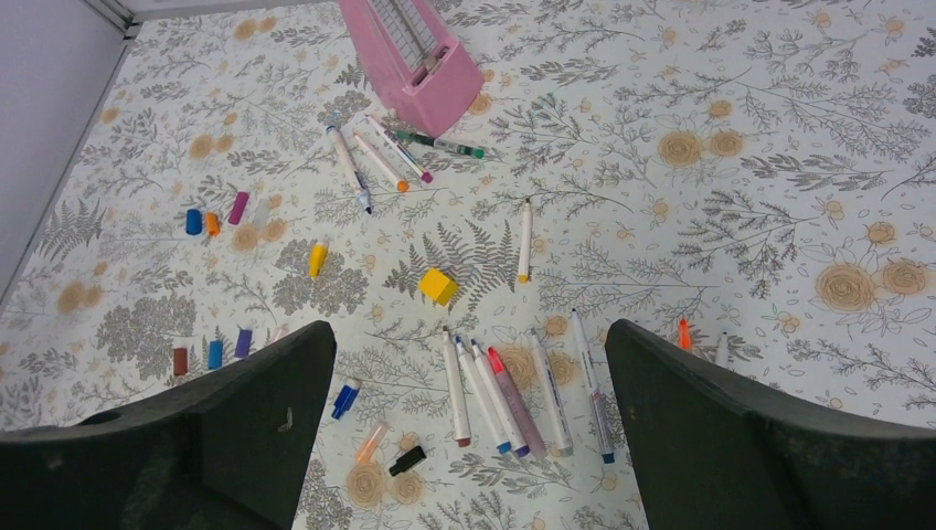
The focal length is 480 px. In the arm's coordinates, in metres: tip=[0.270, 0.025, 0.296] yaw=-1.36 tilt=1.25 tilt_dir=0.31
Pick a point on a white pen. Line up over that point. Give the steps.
White pen: at (548, 380)
Spot straight below the gripper: (571, 405)
Error right in the image ≈ -0.018 m
Error up in the image ≈ 0.020 m
Image right, in the arm's axes = (cos(yaw), sin(yaw)) = (cos(-1.36), sin(-1.36)) = (0.209, -0.978)
Image up, in the arm's axes = (-sin(yaw), cos(yaw)) = (0.978, 0.209)
Move = error right × image right + error up × image up = -0.018 × (0.209, -0.978) + 0.020 × (0.978, 0.209) = (0.016, 0.022) m
Goal = tip + move = (0.270, 0.025) + (0.016, 0.022) = (0.286, 0.047) m
Length of the move = √(0.016² + 0.022²) = 0.027 m
Lined up before the move (within 0.02 m)? 0.027 ≥ 0.02, so no
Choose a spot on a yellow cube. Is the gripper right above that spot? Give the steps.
Yellow cube: at (437, 286)
Spot straight below the gripper: (571, 405)
Error right in the image ≈ -0.115 m
Error up in the image ≈ 0.111 m
Image right, in the arm's axes = (cos(yaw), sin(yaw)) = (cos(-1.36), sin(-1.36)) = (0.209, -0.978)
Image up, in the arm's axes = (-sin(yaw), cos(yaw)) = (0.978, 0.209)
Move = error right × image right + error up × image up = -0.115 × (0.209, -0.978) + 0.111 × (0.978, 0.209) = (0.085, 0.136) m
Goal = tip + move = (0.270, 0.025) + (0.085, 0.136) = (0.355, 0.161) m
Length of the move = √(0.085² + 0.136²) = 0.160 m
Lined up (within 0.02 m)? 0.160 ≥ 0.02, so no
